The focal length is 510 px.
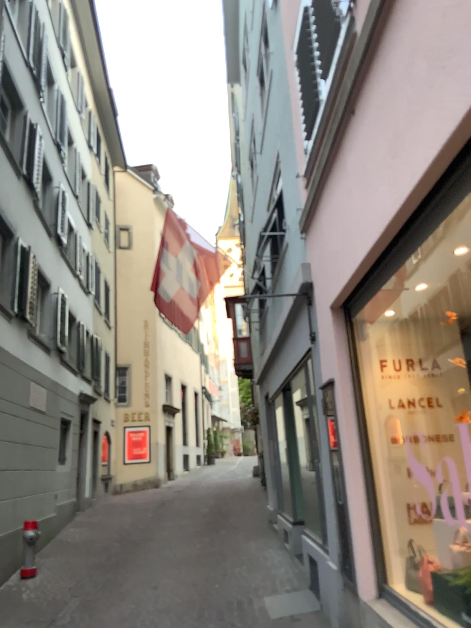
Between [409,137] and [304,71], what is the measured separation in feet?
6.83

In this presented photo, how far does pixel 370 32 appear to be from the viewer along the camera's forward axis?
2.77 m

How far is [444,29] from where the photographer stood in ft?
6.49

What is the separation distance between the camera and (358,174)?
3.22 metres

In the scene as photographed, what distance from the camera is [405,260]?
2.97 meters

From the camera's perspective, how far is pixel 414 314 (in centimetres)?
404

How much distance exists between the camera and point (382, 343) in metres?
4.17

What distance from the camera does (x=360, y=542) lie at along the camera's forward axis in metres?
3.69

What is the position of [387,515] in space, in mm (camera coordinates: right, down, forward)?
(1121, 1505, 3818)

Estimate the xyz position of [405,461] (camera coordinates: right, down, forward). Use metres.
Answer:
(1.26, 1.12, 3.86)

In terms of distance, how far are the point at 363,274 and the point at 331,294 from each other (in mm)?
476

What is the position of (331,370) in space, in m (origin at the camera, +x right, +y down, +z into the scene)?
(0.77, 0.47, 4.19)

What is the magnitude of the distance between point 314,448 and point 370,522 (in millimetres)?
1224

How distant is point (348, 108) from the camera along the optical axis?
332cm

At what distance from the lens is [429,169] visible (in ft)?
7.22
